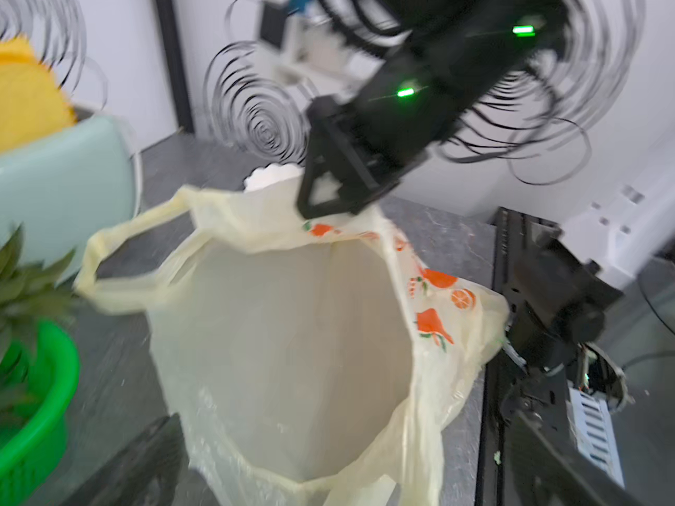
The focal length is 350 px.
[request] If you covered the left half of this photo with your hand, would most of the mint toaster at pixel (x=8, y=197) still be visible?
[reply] no
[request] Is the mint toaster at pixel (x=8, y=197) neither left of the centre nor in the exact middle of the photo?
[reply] no
